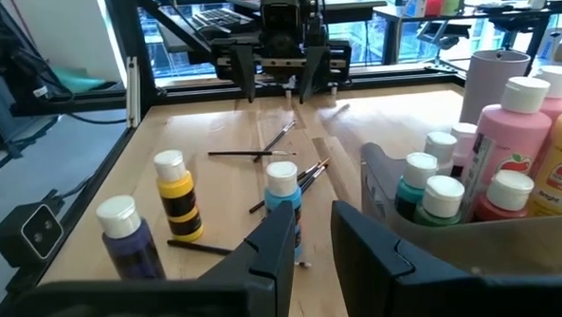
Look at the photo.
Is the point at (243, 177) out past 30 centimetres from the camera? Yes.
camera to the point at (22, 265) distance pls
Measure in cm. 29.4 centimetres.
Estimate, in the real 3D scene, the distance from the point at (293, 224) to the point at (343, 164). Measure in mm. 380 millimetres.
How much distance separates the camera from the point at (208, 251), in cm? 32.0 centimetres.
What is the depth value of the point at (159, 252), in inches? 12.7 inches.
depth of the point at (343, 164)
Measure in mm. 455 millimetres.
